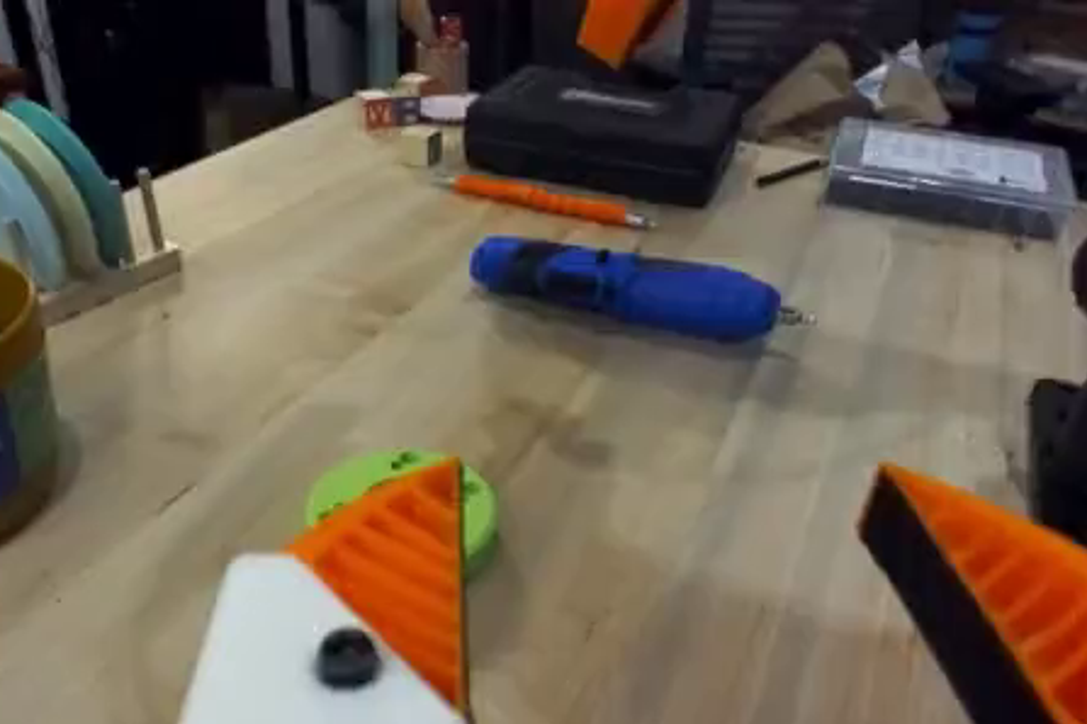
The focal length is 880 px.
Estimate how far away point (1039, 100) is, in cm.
127.3
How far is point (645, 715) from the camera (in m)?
0.344
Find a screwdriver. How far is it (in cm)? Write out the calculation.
Position in the image: (628, 287)
Edge pixels: (471, 262), (778, 313)
Size in the image = sqrt((778 - 471)^2 + (313 - 262)^2) = 311 px
True size: about 20.8 cm
Depth = focal length * true size / size in the image = 880 * 20.8 / 311 = 58.9 cm
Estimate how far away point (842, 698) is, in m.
0.353
